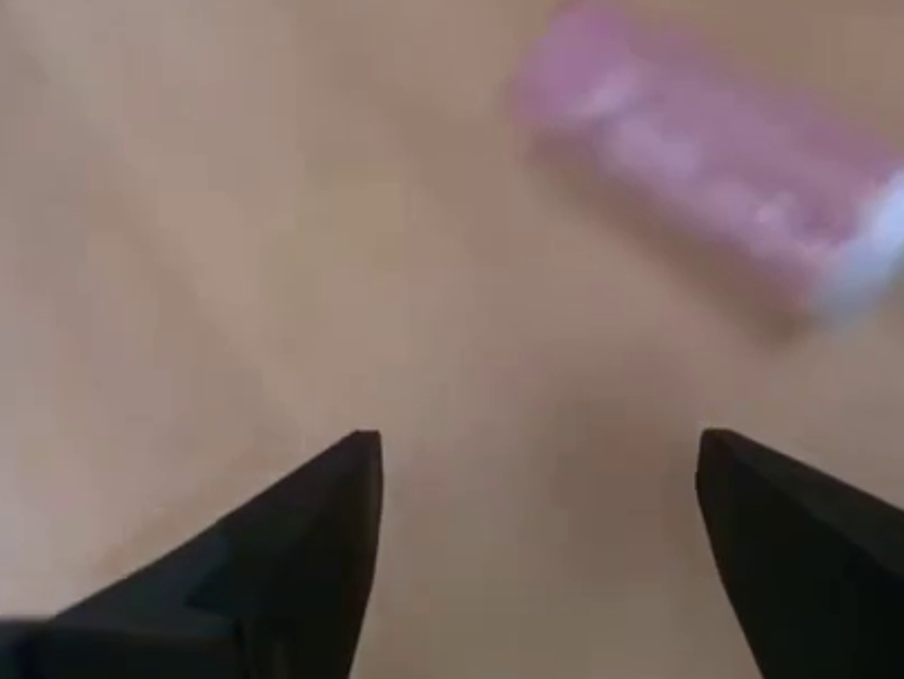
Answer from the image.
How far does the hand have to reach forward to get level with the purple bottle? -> 3.6cm
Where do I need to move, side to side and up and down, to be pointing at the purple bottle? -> right by 3.3cm, up by 4.2cm
